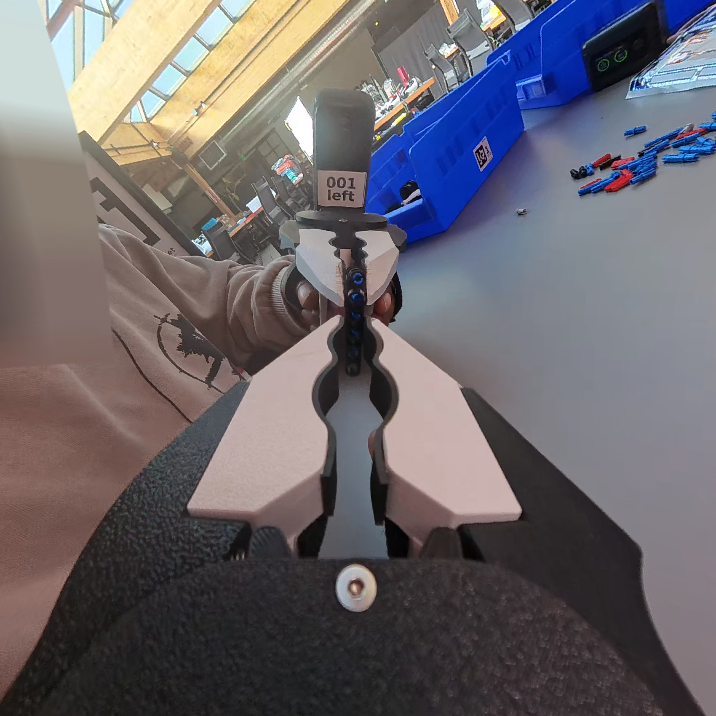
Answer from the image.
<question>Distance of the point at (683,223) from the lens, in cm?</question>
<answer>20.1</answer>
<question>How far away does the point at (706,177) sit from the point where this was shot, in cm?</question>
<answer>21.7</answer>
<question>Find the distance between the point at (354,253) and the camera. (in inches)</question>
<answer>9.1</answer>
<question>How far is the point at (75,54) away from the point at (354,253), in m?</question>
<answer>7.053</answer>
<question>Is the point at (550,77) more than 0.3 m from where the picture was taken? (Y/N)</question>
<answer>Y</answer>
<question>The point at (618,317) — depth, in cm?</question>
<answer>18.5</answer>
